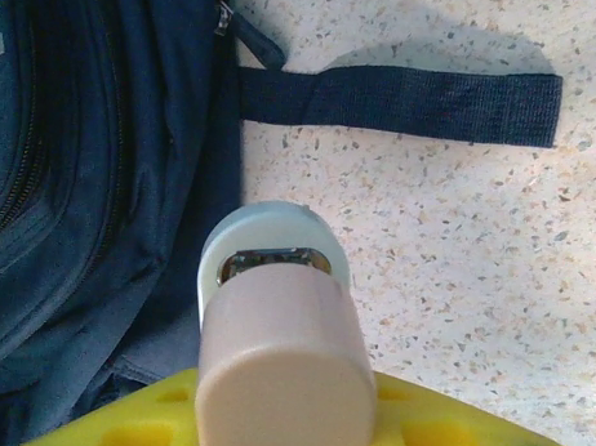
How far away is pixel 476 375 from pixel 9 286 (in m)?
0.181

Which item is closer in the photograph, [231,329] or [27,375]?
[231,329]

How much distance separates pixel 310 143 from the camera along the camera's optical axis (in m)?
0.220

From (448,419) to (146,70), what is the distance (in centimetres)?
17.0

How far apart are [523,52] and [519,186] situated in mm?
47

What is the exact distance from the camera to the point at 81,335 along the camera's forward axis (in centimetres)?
19.7

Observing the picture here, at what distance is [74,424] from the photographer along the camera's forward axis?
7.0cm

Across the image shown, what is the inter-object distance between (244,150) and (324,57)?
0.184 ft

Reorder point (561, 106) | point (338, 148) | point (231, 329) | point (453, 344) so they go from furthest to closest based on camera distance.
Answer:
1. point (338, 148)
2. point (453, 344)
3. point (561, 106)
4. point (231, 329)

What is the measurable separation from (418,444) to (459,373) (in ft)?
0.428

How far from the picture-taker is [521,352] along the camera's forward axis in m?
0.181

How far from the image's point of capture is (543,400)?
0.178m

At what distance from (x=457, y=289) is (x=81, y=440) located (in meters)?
0.154

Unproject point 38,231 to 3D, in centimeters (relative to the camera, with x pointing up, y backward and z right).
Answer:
(-0.3, -18.4, -9.7)

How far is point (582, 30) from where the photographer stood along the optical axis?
0.168m

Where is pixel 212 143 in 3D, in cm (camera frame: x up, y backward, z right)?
(3.6, -22.4, -3.8)

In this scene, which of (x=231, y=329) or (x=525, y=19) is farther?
(x=525, y=19)

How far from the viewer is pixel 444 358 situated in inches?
7.68

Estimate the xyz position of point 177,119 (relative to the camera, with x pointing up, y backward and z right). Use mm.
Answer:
(41, -197, -48)

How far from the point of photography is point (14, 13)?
17.6 cm

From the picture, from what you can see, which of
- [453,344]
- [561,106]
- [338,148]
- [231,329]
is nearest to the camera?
[231,329]

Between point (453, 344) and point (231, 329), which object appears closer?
point (231, 329)

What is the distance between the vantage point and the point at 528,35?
0.577 ft
